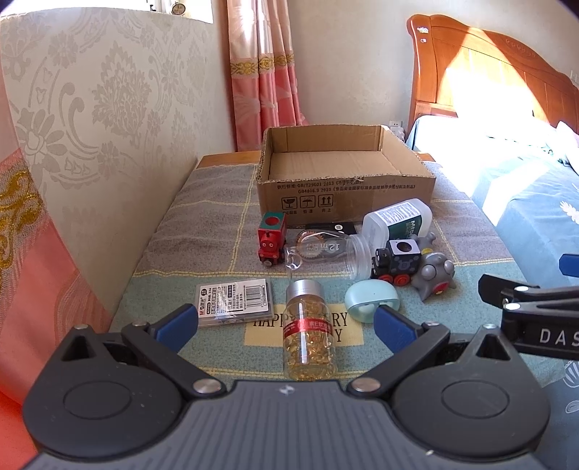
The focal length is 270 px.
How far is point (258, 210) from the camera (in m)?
0.428
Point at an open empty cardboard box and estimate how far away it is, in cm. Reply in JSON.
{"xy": [344, 188], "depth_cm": 34.8}
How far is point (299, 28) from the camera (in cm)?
111.1
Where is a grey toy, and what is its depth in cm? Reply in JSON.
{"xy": [434, 275], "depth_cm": 26.7}
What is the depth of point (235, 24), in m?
0.691
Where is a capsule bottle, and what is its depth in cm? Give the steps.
Pixel: (309, 333)
Edge pixels: (282, 331), (332, 328)
Size in pixels = sqrt((332 - 282)^2 + (331 - 328)^2) = 50 px
True size ≈ 4.4 cm
Distance from the camera = focal length * true size / size in pixels = 270 * 4.4 / 50 = 23.8 cm
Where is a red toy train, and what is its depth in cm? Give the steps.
Pixel: (270, 241)
Edge pixels: (271, 212), (271, 264)
Size in pixels = 264 - 212 = 52 px
True size ≈ 6.5 cm
Distance from the camera = focal length * true size / size in pixels = 270 * 6.5 / 52 = 33.8 cm
